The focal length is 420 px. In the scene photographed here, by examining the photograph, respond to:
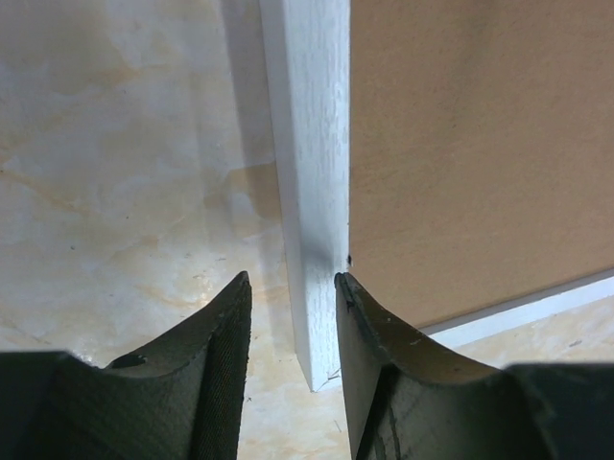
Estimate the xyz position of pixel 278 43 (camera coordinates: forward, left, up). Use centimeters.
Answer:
(11.6, 0.8, 5.3)

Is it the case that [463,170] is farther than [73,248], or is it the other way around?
[463,170]

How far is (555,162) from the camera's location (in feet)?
0.584

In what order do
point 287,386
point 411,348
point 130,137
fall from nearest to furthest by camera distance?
point 411,348, point 130,137, point 287,386

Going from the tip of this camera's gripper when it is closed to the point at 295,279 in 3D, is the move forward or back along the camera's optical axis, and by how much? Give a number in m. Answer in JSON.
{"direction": "forward", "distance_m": 0.021}

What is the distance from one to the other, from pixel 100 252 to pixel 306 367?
0.104 meters

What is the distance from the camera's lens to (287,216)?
15.5cm

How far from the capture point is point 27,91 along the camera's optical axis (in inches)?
4.43

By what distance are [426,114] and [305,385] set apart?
0.524 ft

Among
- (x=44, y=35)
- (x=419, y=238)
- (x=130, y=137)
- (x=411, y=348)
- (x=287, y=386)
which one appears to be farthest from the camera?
(x=287, y=386)

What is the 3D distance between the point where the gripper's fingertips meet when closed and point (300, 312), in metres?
0.030

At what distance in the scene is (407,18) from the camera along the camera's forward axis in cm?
12.7

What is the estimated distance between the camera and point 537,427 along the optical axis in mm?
34

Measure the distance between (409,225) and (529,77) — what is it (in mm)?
69

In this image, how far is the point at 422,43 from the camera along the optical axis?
13.3 cm

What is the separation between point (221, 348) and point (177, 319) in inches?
3.96

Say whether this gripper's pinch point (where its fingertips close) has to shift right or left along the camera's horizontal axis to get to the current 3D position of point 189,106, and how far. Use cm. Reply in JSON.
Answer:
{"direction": "left", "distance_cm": 3.3}

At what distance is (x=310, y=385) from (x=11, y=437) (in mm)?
176

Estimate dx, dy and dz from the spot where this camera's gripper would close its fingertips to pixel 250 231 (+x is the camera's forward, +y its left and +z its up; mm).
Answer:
(13, 18, 19)

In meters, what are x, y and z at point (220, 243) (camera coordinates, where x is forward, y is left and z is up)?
(0.161, 0.034, -0.005)

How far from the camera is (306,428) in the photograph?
0.259 metres

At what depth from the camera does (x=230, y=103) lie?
133mm

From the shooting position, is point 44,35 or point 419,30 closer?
point 44,35

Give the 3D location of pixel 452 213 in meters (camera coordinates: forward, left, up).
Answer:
(0.175, -0.060, 0.007)

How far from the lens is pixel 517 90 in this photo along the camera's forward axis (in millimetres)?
153

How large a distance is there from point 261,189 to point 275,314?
0.067 metres

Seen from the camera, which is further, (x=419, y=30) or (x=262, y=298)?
(x=262, y=298)
